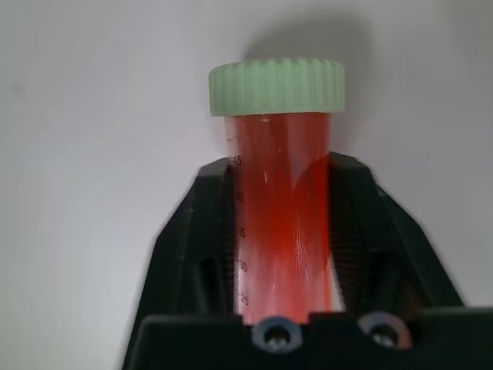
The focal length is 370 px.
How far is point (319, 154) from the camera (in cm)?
9.2
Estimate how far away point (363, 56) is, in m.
0.105
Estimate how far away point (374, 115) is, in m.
0.105
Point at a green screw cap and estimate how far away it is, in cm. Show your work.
Location: (277, 85)
Edges: (210, 88), (344, 84)
Size in the image = sqrt((344 - 210)^2 + (88 - 84)^2) = 134 px
True size ≈ 3.2 cm
Distance from the camera = focal length * true size / size in the image = 370 * 3.2 / 134 = 8.8 cm
